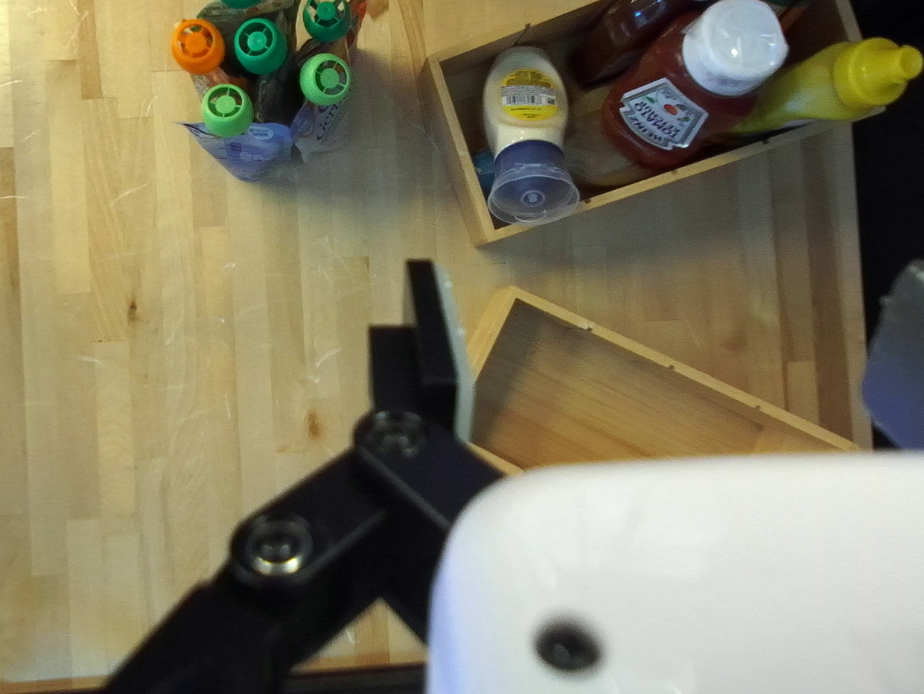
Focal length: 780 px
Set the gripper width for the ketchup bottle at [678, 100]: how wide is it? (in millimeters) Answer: 72 millimeters
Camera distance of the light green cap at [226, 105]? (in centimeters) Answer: Roughly 48.8 centimeters from the viewpoint.
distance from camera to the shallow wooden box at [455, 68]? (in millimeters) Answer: The camera is 606 millimeters from the shallow wooden box at [455, 68].
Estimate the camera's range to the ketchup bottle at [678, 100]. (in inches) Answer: Roughly 19.7 inches from the viewpoint.
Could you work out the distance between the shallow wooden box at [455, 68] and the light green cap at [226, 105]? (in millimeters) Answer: Roughly 205 millimeters.
